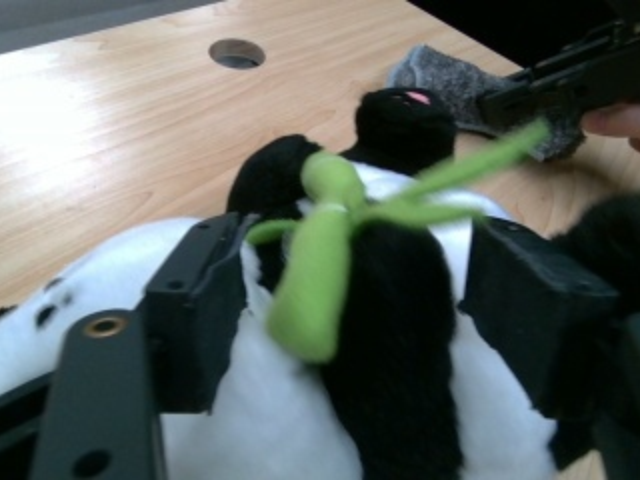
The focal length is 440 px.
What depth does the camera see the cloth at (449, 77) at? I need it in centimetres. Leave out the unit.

35.8

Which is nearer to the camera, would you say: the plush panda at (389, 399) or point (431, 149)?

plush panda at (389, 399)

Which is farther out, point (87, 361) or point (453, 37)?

point (453, 37)

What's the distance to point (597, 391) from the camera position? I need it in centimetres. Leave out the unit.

6.9

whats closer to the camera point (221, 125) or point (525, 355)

point (525, 355)

